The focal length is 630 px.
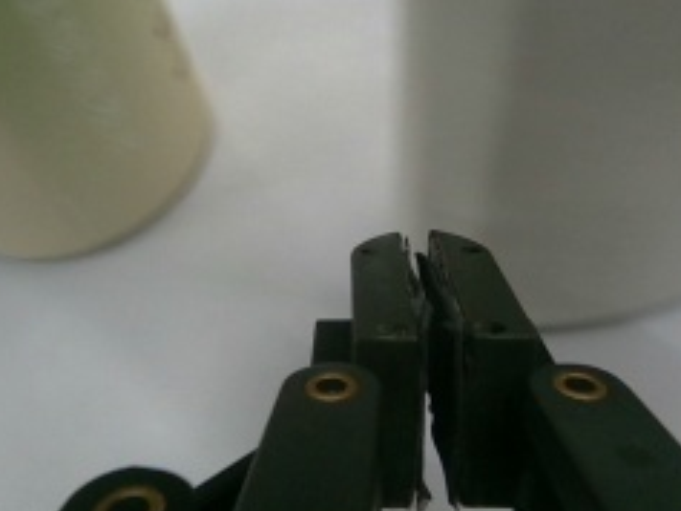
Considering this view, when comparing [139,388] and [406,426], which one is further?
[139,388]

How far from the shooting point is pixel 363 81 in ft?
0.622

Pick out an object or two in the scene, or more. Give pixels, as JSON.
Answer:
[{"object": "white bottle", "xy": [670, 90]}]

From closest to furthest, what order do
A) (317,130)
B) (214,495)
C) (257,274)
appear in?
(214,495), (257,274), (317,130)

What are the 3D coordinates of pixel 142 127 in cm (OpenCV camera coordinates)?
(-4.7, -3.1, 15.0)

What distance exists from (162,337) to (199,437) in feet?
0.091

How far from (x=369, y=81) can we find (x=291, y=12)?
1.73 inches

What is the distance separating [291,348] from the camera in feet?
0.486

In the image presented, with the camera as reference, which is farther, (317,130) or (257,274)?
(317,130)

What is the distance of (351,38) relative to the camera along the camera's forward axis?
20.0 centimetres

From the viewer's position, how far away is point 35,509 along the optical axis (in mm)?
137

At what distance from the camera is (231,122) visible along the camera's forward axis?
18.8 centimetres

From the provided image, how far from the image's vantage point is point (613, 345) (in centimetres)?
13.8

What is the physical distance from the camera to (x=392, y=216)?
163 mm

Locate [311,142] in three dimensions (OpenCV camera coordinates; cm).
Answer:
(-0.8, -3.3, 18.0)

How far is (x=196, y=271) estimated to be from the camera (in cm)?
16.3

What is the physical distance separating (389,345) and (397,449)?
13 mm

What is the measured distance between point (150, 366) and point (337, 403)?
96 millimetres
